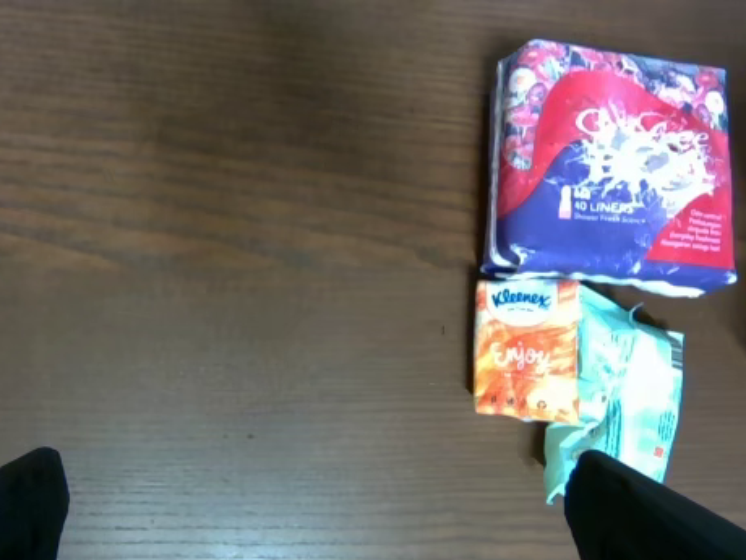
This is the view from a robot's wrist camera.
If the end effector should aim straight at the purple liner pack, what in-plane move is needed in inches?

Right: 5.9 inches; up: 0.7 inches.

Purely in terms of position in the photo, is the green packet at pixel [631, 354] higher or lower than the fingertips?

Higher.

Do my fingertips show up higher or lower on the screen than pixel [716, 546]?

Higher.

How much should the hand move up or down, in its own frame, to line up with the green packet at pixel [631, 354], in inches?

Down: 3.3 inches.

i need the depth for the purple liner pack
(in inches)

10.4 inches.

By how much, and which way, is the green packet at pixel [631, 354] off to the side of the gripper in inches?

Right: 6.8 inches.

